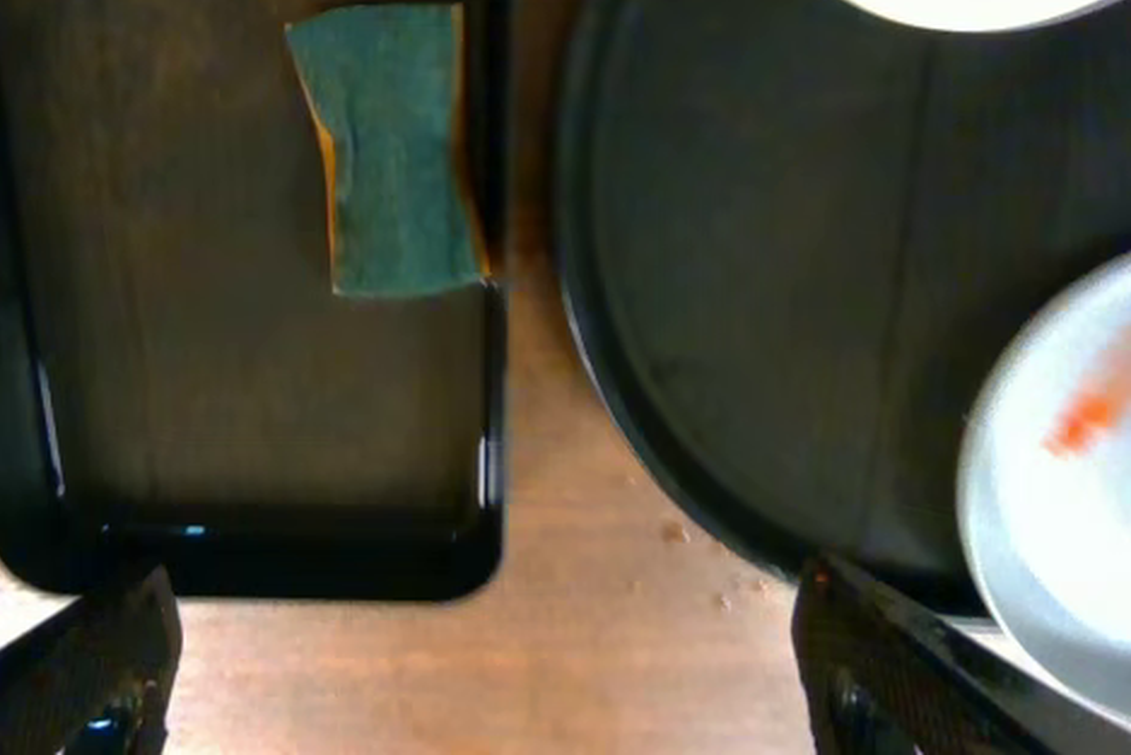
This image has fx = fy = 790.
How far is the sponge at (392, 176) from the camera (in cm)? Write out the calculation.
Actual size ≈ 9.8 cm
Opposite edges: (372, 6), (408, 298)
Apparent size = √((408 − 372)² + (298 − 6)²) = 294 px
Depth = focal length × actual size / apparent size = 790 × 9.8 / 294 = 26.3 cm
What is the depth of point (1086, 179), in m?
0.29
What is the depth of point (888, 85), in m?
0.28
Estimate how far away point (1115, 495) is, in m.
0.31
